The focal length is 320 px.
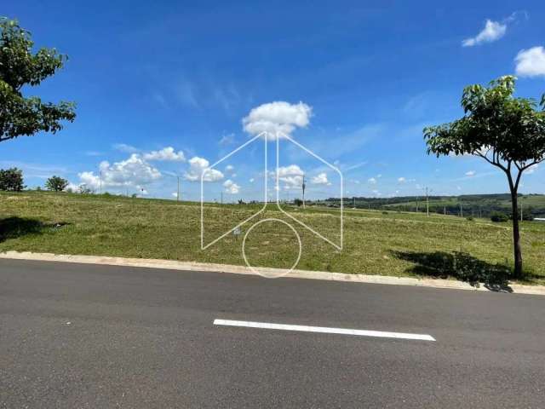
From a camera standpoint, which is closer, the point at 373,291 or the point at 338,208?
the point at 373,291

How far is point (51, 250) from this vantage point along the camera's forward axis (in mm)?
9039

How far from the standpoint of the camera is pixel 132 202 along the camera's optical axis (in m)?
20.7

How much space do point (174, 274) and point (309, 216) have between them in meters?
11.7

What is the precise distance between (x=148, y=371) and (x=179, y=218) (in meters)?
12.2

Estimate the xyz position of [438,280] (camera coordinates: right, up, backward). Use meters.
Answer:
(3.90, -1.79, -7.59)

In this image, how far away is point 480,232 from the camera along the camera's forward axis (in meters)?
15.6

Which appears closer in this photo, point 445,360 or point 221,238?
point 445,360

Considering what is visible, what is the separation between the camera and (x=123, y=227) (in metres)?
12.3

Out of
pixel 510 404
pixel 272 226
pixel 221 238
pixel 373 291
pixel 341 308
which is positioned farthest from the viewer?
pixel 272 226

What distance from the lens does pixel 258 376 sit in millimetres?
3133

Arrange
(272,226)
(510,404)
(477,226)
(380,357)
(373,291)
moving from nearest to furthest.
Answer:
1. (510,404)
2. (380,357)
3. (373,291)
4. (272,226)
5. (477,226)

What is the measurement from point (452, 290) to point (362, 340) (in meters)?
3.98

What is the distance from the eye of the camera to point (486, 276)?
306 inches

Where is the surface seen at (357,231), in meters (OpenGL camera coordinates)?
(3.72, -1.18, -14.20)

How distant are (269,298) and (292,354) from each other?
6.90 feet

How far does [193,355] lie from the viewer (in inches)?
137

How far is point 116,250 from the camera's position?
930 centimetres

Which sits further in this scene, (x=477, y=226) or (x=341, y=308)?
(x=477, y=226)

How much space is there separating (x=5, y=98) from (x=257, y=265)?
8.91 m

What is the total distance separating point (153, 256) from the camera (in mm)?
8766

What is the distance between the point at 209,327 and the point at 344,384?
192cm

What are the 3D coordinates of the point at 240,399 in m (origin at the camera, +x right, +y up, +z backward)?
(-0.27, -1.67, -2.78)
